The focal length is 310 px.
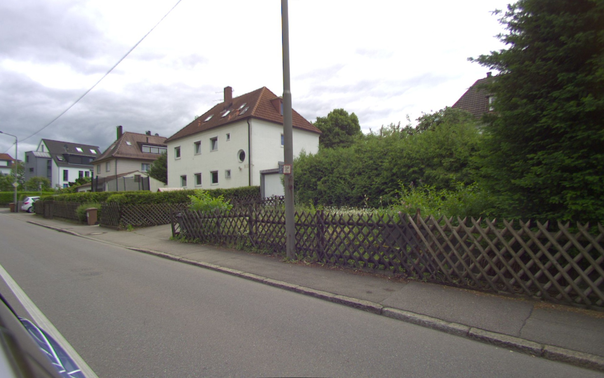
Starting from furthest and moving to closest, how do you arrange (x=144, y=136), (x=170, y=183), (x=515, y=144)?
1. (x=144, y=136)
2. (x=170, y=183)
3. (x=515, y=144)

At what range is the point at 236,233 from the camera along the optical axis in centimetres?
840

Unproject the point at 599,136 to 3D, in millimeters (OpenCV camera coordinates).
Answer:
(3747, -624, 3891)

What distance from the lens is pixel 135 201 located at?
49.2 feet

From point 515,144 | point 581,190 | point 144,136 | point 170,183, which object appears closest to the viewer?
point 581,190

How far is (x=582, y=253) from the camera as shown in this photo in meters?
4.05

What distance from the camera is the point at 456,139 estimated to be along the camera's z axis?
8.94m

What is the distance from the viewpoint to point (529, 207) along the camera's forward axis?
4.81 m

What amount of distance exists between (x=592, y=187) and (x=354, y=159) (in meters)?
7.49

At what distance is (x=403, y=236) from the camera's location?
6244 mm

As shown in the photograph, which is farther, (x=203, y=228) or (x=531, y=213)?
(x=203, y=228)

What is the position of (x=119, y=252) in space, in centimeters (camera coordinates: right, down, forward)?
(-510, 179, 898)

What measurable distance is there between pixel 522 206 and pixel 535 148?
933mm

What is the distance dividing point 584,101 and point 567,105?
0.54 feet

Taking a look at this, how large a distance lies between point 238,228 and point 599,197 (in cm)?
752

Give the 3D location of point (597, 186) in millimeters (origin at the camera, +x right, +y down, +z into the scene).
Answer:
(3829, -14, 4001)

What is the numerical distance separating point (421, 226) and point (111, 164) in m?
46.0

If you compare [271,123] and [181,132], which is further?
[181,132]

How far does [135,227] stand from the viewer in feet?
47.8

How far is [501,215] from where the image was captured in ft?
17.7

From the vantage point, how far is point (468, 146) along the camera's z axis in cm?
857

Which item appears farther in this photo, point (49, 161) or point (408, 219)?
point (49, 161)

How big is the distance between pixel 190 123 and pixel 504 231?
107 ft
